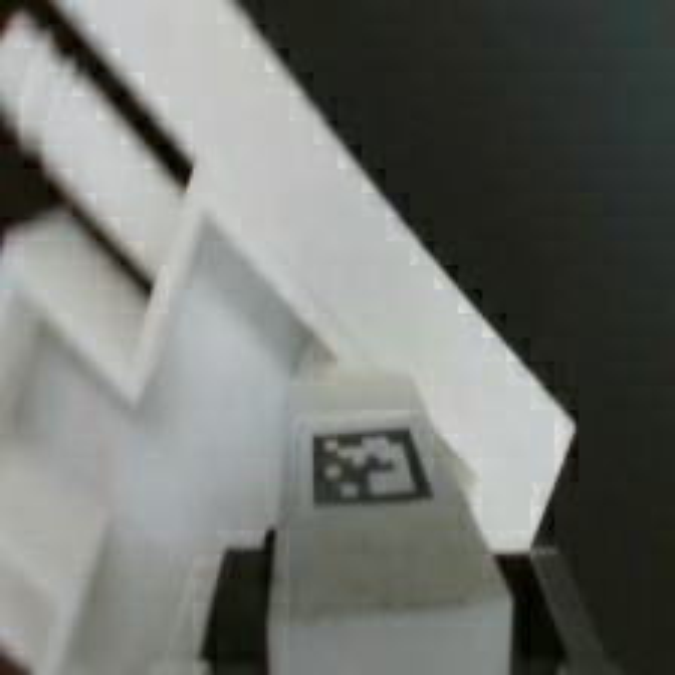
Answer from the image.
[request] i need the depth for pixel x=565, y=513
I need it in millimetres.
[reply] 160mm
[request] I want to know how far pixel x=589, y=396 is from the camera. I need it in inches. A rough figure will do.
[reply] 6in
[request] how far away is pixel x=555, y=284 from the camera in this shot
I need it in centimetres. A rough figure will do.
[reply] 15cm
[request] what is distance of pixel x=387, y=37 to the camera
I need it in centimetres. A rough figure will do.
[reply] 13cm
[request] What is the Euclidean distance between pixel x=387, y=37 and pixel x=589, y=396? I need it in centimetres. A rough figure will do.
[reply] 9cm
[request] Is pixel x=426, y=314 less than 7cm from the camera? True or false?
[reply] false
